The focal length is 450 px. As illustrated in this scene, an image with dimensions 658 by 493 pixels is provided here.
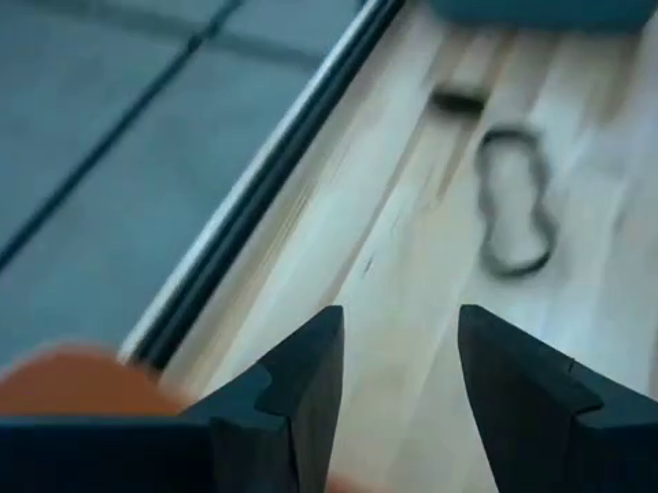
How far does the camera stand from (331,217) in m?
0.39

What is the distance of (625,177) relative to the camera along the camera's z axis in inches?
13.78

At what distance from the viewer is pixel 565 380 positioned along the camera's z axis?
0.07m

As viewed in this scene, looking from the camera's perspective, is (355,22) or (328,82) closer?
(328,82)

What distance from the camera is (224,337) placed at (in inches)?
13.80

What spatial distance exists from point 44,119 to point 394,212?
6.912 ft

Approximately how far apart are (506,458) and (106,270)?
5.382 feet

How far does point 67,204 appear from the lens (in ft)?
5.60

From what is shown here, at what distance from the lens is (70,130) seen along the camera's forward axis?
1.91 metres

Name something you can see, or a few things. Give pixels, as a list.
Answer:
- long black band (514, 218)

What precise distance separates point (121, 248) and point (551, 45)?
1.47m

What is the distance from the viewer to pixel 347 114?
0.44 metres

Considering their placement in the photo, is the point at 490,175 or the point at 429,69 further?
the point at 429,69

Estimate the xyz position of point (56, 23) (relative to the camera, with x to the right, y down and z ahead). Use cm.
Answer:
(-136.9, -112.7, 235.5)

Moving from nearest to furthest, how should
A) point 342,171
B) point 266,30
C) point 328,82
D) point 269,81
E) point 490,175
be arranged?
1. point 490,175
2. point 342,171
3. point 328,82
4. point 269,81
5. point 266,30

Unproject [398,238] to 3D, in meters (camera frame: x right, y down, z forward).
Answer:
(0.058, -0.006, 0.364)

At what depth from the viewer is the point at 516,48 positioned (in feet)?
1.47

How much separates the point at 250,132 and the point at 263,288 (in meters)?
1.45
